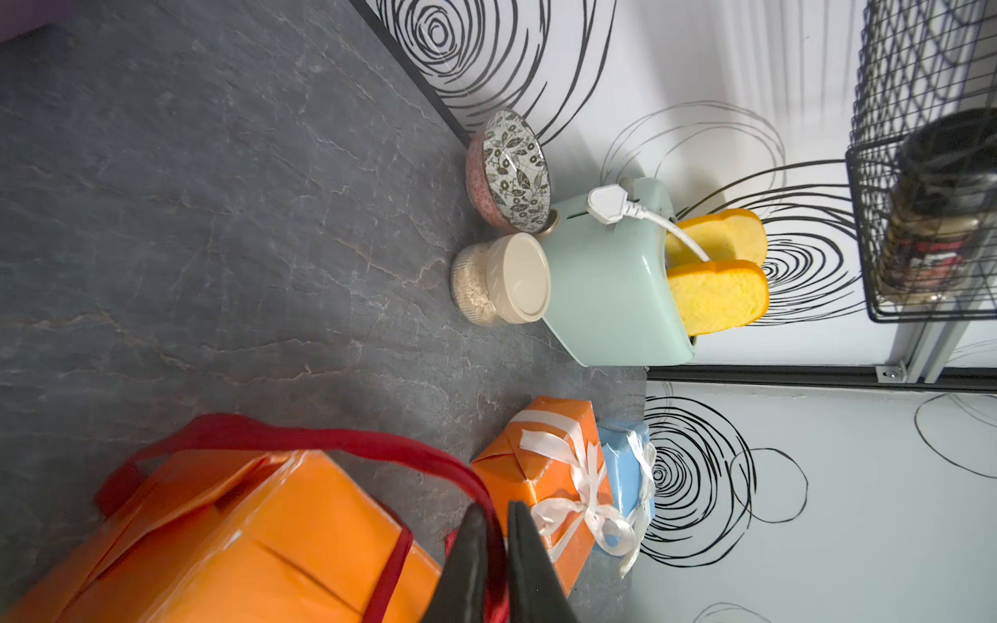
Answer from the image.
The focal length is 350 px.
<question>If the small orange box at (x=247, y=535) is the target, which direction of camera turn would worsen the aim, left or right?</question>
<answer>right</answer>
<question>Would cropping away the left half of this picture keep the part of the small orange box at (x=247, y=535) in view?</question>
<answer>no</answer>
